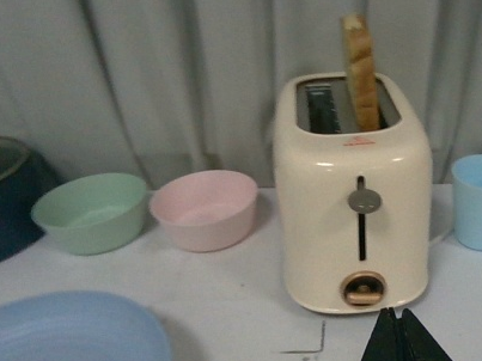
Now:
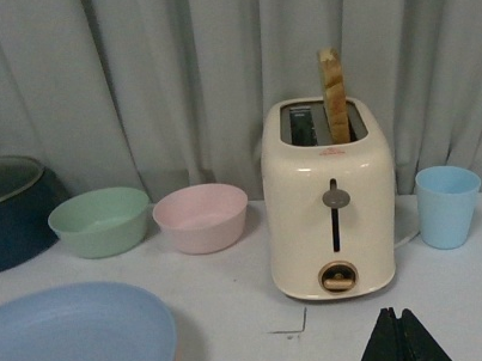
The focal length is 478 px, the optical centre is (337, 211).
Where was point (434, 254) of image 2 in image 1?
[471, 256]
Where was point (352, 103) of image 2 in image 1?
[380, 80]
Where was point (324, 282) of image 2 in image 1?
[347, 295]
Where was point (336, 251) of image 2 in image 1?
[362, 260]
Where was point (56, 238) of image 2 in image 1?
[42, 233]
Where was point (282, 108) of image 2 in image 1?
[298, 85]
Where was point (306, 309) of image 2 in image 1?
[325, 323]
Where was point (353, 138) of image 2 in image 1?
[382, 123]
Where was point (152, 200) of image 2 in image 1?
[151, 186]
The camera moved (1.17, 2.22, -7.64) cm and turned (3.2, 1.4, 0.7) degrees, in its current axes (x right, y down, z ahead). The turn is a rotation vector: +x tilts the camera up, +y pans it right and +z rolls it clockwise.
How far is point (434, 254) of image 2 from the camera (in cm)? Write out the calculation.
In image 1: (471, 256)
Lens distortion: small
With the camera's turn undone = (471, 256) rotated by (-3.2, -1.4, -0.7) degrees = (460, 281)
Disparity in y = 281 - 254 = 27 px
Pixels from centre = 281 - 211 = 70 px
Depth = (focal length × move down - pixels from centre × move ahead) / disparity = (478 × 2.22 - 70 × (-7.64)) / 27 = (1061.16 - (-534.8)) / 27 = 1595.96 / 27 = 59.1 cm
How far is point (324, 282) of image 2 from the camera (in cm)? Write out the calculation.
In image 1: (347, 295)
Lens distortion: small
With the camera's turn undone = (347, 295) rotated by (-3.2, -1.4, -0.7) degrees = (337, 323)
Disparity in y = 323 - 282 = 41 px
Pixels from centre = 323 - 211 = 112 px
Depth = (focal length × move down - pixels from centre × move ahead) / disparity = (478 × 2.22 - 112 × (-7.64)) / 41 = (1061.16 - (-855.68)) / 41 = 1916.84 / 41 = 46.8 cm
